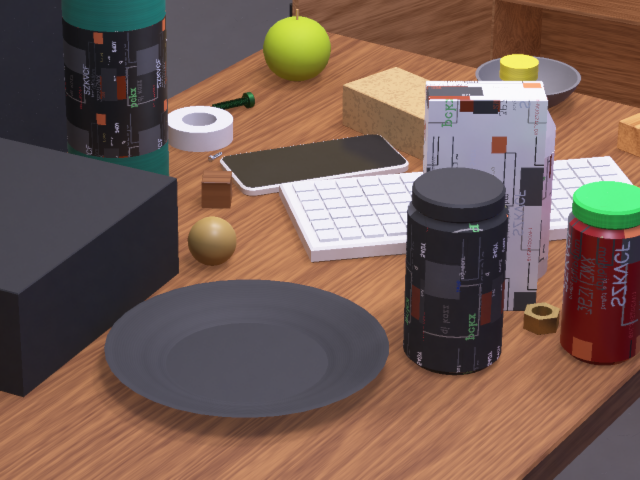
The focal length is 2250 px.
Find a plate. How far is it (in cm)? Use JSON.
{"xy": [246, 348], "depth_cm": 169.5}
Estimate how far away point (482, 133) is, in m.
1.693
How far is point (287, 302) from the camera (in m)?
1.744
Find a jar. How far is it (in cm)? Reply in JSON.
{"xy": [602, 274], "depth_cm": 164.5}
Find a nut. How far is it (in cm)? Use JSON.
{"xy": [541, 318], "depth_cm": 172.2}
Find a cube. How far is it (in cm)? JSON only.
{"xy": [216, 189], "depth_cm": 191.5}
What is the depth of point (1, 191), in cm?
174.8
